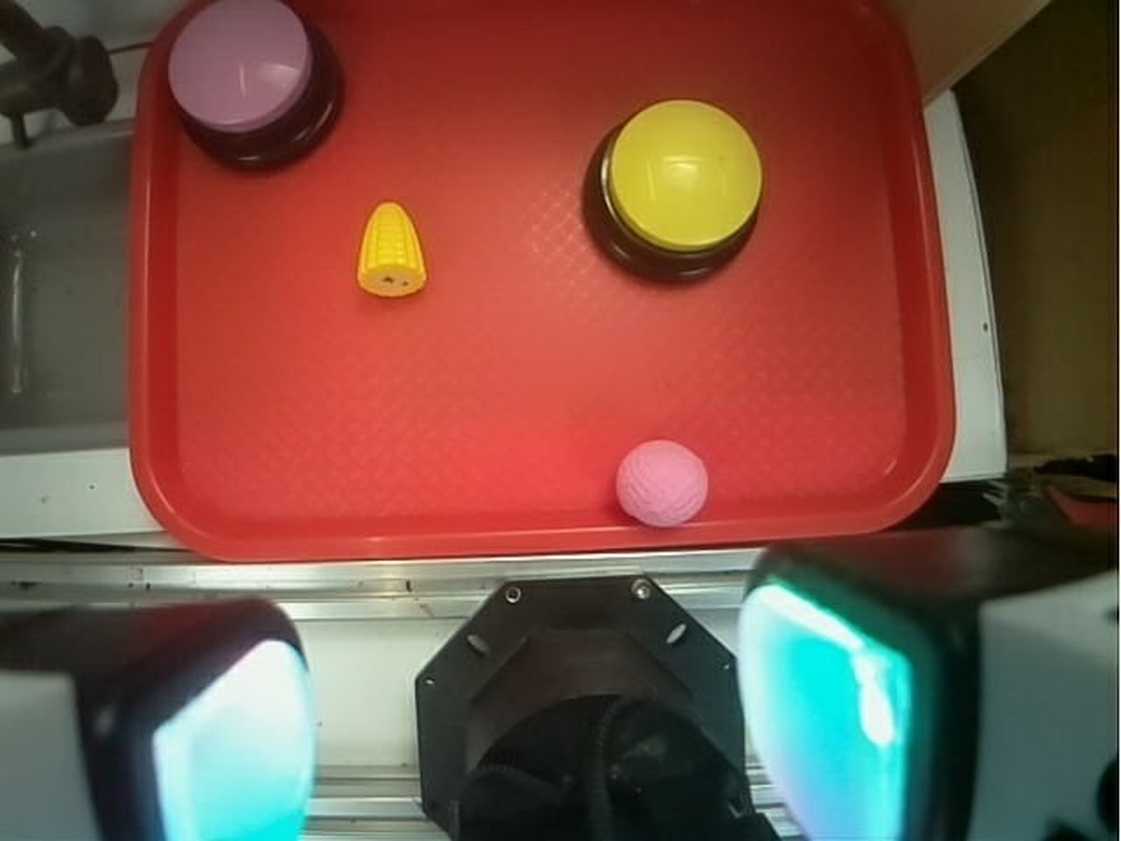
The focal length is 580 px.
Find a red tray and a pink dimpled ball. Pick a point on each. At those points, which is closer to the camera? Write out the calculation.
Red tray: at (528, 475), depth ~ 28.0 cm
Pink dimpled ball: at (664, 482), depth ~ 25.4 cm
Compare the depths: 25.4 < 28.0
Closer to the camera: pink dimpled ball
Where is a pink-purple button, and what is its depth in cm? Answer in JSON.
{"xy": [251, 74], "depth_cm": 25.7}
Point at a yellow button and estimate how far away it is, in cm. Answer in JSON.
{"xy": [682, 186], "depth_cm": 25.2}
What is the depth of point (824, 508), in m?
0.28
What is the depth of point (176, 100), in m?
0.26
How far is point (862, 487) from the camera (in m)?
0.28
